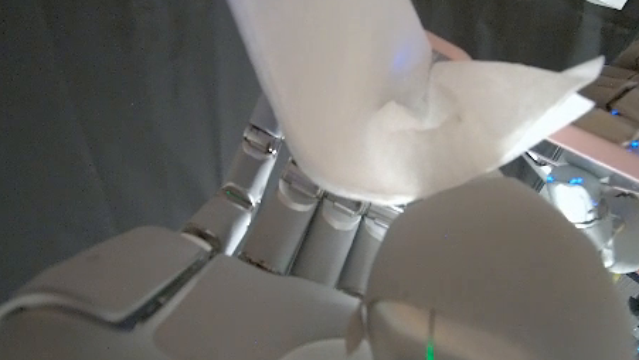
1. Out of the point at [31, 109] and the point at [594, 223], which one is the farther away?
The point at [31, 109]
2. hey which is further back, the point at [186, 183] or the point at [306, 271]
The point at [186, 183]
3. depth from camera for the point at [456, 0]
581 mm
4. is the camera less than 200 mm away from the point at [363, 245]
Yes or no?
Yes
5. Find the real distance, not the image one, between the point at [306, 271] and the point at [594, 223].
155 mm
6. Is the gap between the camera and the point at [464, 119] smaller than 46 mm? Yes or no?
No
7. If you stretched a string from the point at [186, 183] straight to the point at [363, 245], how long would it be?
564 mm
